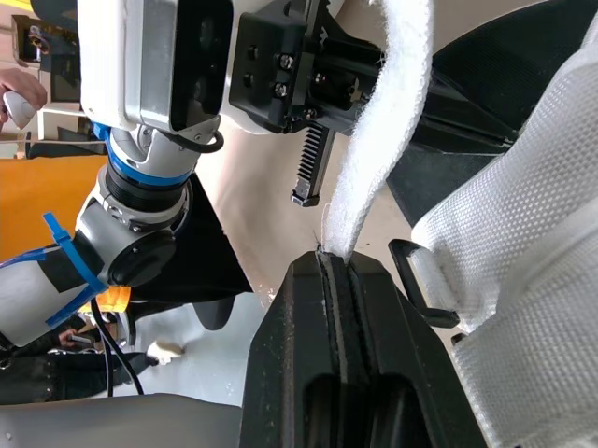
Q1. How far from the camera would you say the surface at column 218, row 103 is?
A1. About 14.1 centimeters from the camera.

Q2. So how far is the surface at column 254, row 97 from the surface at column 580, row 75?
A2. 10.3 centimeters

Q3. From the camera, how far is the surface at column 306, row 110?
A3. 14.7 centimeters.

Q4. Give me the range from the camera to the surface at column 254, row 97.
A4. About 14.2 centimeters.

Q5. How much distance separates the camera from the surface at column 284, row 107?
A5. 13.8 centimeters from the camera.

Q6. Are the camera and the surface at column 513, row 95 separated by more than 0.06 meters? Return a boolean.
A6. true

